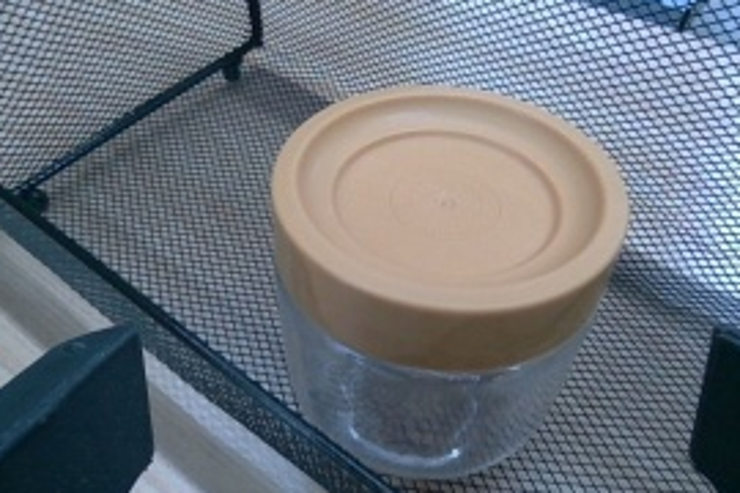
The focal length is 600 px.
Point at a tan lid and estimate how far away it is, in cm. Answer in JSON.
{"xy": [453, 209], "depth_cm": 13.3}
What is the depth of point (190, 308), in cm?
23.1
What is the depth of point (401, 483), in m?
0.186
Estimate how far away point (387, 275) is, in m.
0.116
